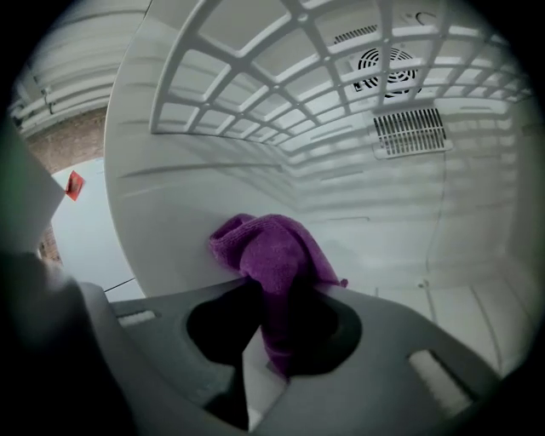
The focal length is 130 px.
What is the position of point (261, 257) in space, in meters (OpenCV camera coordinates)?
(-0.008, 0.031, 0.089)

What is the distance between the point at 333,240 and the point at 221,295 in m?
0.163

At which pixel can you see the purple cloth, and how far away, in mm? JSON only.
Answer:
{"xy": [270, 250], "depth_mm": 89}

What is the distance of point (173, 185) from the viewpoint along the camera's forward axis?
7.9 centimetres

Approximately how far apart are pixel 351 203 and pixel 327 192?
35 mm

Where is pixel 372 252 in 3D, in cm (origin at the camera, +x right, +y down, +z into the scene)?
(13.3, 5.1, 14.5)

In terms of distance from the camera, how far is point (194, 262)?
0.286 feet

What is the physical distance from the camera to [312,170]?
0.172 meters

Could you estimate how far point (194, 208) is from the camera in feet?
0.297

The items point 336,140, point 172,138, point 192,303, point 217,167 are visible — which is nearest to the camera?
point 192,303

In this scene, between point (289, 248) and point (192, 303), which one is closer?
point (192, 303)

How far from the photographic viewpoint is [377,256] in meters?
0.140

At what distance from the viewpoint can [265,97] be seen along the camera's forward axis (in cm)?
7.0

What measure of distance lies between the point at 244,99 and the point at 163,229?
0.173 meters

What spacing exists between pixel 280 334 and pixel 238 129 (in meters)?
0.196

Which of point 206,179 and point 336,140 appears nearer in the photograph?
point 206,179

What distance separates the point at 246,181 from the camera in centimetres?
13.1

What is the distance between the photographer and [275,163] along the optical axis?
6.63 inches
